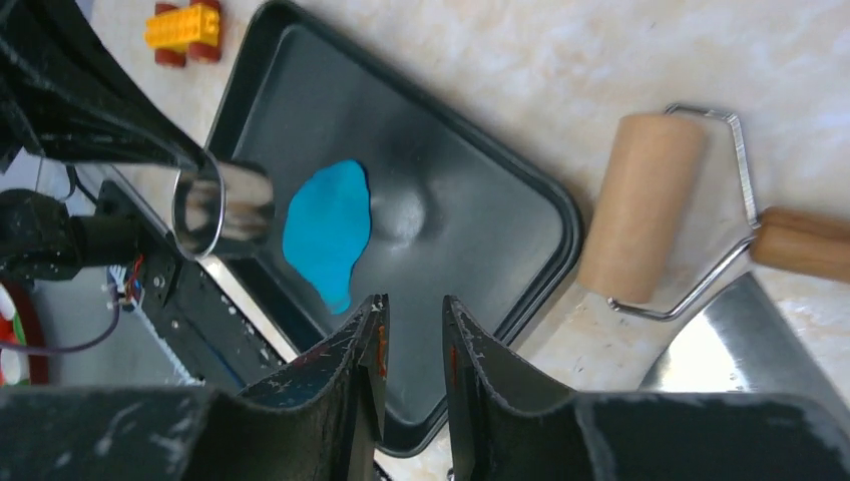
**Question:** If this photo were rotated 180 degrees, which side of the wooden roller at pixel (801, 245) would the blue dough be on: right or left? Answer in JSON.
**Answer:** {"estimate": "right"}

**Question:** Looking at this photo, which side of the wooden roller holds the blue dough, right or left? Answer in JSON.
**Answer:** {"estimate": "left"}

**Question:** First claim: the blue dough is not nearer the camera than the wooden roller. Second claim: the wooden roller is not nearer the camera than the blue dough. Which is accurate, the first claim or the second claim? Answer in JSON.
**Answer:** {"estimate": "the first claim"}

